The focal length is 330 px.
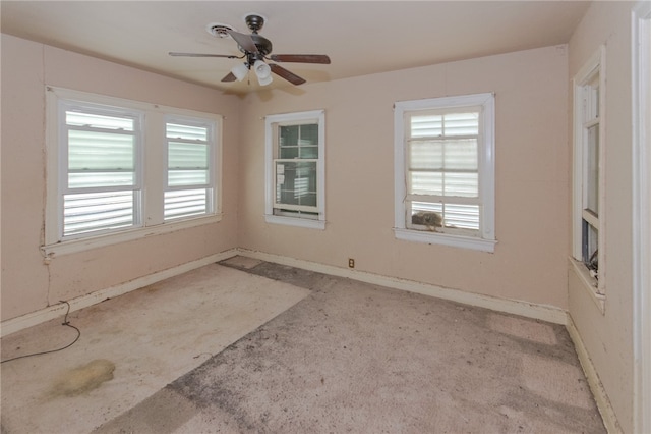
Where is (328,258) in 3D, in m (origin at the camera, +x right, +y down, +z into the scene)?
(0.03, 0.57, 4.48)

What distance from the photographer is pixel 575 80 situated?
2.60 metres

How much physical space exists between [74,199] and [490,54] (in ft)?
14.6

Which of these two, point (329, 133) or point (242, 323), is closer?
point (242, 323)

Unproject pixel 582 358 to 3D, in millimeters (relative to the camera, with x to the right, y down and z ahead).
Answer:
(1903, 1044, 2416)

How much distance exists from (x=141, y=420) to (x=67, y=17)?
290 cm

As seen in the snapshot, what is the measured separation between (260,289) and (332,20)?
288 centimetres

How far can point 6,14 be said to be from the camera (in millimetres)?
2412

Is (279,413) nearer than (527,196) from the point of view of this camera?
Yes

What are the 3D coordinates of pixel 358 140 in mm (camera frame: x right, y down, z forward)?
(413, -959, 4074)

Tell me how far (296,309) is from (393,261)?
4.35ft

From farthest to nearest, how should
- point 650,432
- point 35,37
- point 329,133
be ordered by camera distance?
point 329,133, point 35,37, point 650,432

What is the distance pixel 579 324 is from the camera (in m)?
2.61

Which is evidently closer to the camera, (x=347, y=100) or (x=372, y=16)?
(x=372, y=16)

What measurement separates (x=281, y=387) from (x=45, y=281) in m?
2.64

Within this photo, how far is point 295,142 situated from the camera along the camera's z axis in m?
4.75

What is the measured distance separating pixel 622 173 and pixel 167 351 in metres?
3.21

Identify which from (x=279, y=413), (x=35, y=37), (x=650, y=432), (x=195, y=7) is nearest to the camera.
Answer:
(x=650, y=432)

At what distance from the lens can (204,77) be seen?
407cm

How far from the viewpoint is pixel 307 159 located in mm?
4594

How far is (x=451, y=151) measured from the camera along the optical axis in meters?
3.53

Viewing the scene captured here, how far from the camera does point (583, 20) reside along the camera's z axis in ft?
7.95

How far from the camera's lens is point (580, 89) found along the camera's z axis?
8.36 feet
